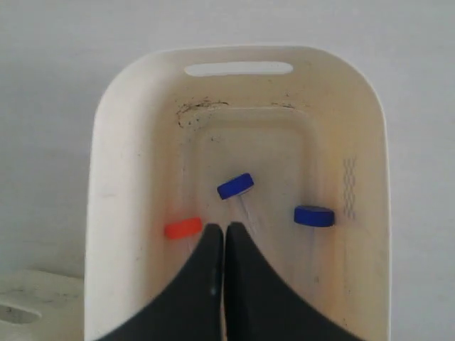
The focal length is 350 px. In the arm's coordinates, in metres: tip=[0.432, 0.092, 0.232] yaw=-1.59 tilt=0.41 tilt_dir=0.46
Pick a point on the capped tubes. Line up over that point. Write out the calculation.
Capped tubes: at (235, 186)
Where the gripper would land: (266, 190)
Gap right in the picture: about -0.027 m
Gap up in the picture: about 0.004 m
Picture right, in the arm's axes = (cos(yaw), sin(yaw)) = (cos(-1.59), sin(-1.59)) = (-0.019, -1.000)
Picture up, in the arm's axes = (-sin(yaw), cos(yaw)) = (1.000, -0.019)
Move = gap right * picture right + gap up * picture up = -0.027 * (-0.019, -1.000) + 0.004 * (1.000, -0.019) = (0.005, 0.027) m
Goal = tip + move = (0.432, 0.092) + (0.005, 0.027) = (0.437, 0.119) m
Distance to move = sqrt(0.005^2 + 0.027^2) = 0.027 m
Lined up to begin with (within 0.02 m)? 0.027 >= 0.02, so no
